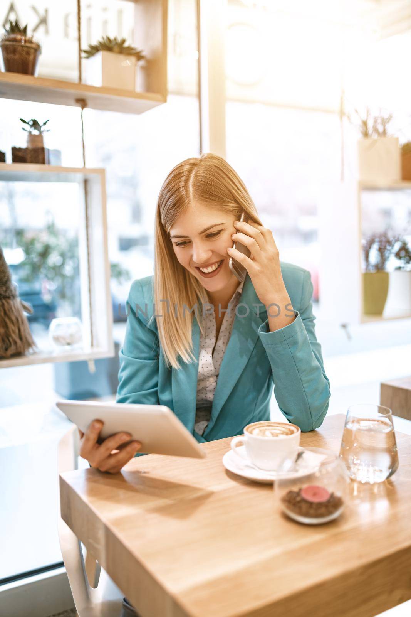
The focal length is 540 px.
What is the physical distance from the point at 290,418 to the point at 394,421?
131 centimetres

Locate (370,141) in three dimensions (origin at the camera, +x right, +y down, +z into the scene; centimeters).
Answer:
(75, -76, 244)

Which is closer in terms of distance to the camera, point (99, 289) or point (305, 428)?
point (305, 428)

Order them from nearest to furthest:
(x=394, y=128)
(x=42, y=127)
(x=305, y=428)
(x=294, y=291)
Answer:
(x=305, y=428) < (x=294, y=291) < (x=42, y=127) < (x=394, y=128)

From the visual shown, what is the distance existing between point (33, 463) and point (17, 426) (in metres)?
0.14

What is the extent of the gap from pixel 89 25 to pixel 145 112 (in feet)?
1.15

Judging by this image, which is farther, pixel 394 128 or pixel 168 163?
pixel 394 128

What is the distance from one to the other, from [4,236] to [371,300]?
1.59 metres

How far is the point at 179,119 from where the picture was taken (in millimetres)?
2160

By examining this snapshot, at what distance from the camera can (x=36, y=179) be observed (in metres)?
1.78

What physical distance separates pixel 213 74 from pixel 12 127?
844mm

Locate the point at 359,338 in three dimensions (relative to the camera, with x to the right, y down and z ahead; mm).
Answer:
(778, 151, 2715)

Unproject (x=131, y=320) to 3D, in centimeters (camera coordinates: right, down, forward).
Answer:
(-20, 3, 147)

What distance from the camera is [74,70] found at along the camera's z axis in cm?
190

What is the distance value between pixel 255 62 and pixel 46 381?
5.18ft

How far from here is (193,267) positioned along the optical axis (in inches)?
56.4

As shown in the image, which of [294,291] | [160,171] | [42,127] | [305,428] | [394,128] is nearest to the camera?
[305,428]

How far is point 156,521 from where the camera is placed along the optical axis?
2.53 ft

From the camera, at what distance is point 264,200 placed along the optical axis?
2400 millimetres

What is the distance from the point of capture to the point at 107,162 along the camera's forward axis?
201cm

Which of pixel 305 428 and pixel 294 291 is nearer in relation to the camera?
pixel 305 428

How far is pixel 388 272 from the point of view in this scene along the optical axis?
2.50 metres

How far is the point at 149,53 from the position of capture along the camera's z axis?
1.90 meters
